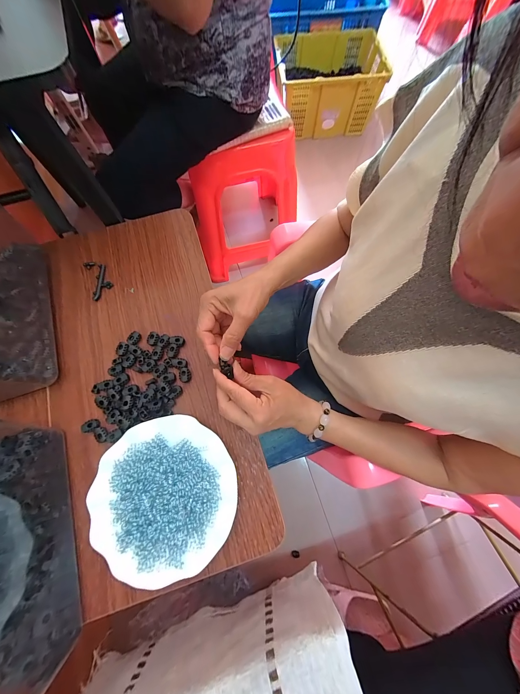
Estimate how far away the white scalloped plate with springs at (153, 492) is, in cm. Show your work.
Endpoints: (163, 416), (163, 588)
Actual size ≈ 22.6 cm
Size in the image = 588 - 416 = 172 px
Focal length ≈ 240 px
Depth = focal length * actual size / size in the image = 240 * 22.6 / 172 = 31.5 cm
